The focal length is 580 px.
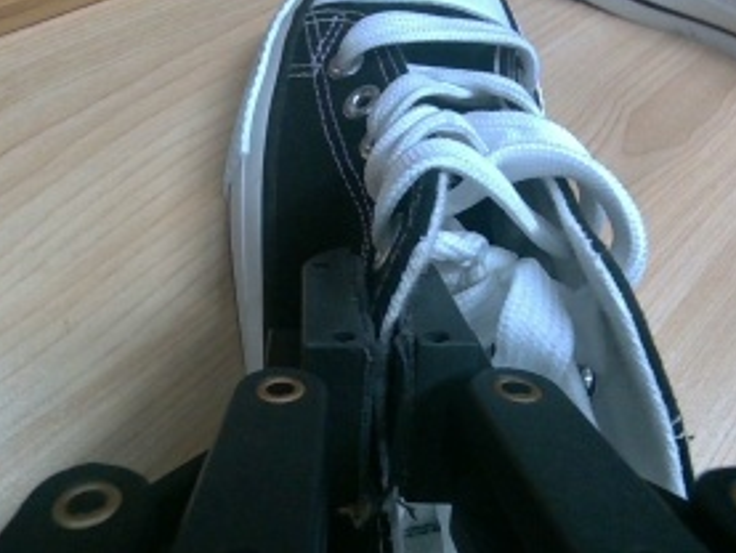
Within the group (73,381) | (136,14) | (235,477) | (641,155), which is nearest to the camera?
(235,477)

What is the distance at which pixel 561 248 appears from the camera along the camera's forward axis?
0.103 metres

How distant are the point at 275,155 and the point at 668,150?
0.560 ft

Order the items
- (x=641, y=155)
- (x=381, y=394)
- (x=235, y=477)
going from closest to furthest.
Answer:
(x=235, y=477), (x=381, y=394), (x=641, y=155)

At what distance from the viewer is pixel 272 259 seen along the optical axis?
0.409ft

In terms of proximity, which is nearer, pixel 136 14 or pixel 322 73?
pixel 322 73

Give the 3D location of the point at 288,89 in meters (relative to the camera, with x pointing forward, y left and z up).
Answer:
(0.141, 0.020, 0.046)

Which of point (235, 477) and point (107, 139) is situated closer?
point (235, 477)

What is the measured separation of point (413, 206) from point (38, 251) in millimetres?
106

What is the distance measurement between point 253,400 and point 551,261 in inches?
2.43

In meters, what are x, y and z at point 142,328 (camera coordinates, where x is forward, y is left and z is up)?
(0.143, 0.058, -0.013)

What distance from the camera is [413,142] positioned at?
102 millimetres

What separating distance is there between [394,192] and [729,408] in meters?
0.141

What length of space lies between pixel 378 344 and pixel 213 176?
105 millimetres

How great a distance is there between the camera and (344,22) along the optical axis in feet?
0.484

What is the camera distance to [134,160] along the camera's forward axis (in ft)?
0.545

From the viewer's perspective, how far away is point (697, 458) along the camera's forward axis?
0.169 metres

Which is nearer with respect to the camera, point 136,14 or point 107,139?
point 107,139

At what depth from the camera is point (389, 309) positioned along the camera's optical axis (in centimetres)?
9.1

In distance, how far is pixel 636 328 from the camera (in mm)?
95

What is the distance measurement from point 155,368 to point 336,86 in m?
0.082

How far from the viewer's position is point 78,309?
0.141m

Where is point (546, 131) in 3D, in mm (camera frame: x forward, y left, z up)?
(103, -30, 25)
